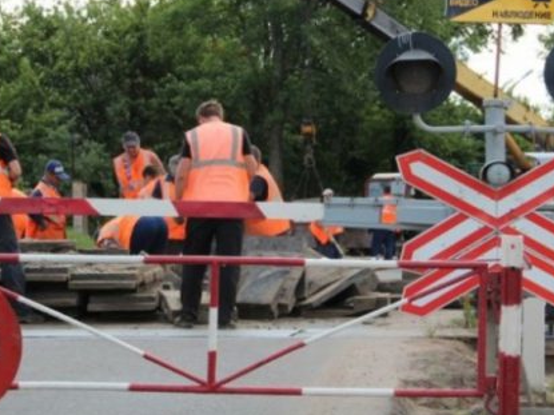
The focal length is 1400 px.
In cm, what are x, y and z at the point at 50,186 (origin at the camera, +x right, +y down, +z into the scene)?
(-283, -27, 1736)

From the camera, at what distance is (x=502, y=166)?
7.58m

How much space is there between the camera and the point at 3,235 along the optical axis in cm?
1201

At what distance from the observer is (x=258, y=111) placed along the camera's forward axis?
45.1m

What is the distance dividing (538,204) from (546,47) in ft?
115

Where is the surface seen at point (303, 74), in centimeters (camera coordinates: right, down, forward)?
(84, -424, 4455)

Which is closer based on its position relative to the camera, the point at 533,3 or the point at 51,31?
the point at 533,3

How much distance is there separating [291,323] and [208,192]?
7.64ft

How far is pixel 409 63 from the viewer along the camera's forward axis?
7.89m

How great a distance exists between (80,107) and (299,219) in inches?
1447

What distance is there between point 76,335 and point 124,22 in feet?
115

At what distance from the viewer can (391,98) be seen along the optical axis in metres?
7.96

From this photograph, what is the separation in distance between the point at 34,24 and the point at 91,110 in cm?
398

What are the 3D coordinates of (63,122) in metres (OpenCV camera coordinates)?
(-6.54, -2.62, 42.61)

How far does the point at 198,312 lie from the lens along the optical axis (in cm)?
1228

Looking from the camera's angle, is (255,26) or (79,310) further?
(255,26)

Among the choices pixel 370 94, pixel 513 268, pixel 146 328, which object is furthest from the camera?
pixel 370 94

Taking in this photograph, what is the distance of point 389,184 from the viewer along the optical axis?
108 feet

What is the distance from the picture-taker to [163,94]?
147 ft

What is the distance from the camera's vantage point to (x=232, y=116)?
1776 inches

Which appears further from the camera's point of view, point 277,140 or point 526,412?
point 277,140

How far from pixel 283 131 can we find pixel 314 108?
1337mm

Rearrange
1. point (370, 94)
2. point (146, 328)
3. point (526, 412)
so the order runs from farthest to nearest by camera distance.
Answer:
point (370, 94), point (146, 328), point (526, 412)
